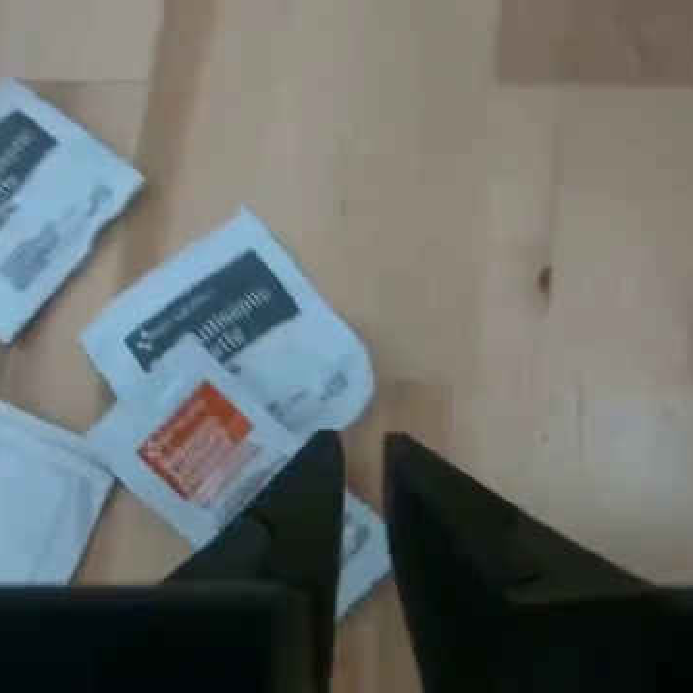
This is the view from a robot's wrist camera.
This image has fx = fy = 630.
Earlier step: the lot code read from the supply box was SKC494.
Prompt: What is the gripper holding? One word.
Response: Nothing

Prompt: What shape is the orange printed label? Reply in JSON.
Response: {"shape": "rectangle"}

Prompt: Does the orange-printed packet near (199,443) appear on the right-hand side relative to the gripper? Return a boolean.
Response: false

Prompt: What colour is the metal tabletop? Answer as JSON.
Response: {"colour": "light brown", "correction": "the surface looks like wood, not metal"}

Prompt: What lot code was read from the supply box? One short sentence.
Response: The lot code was SKC494.

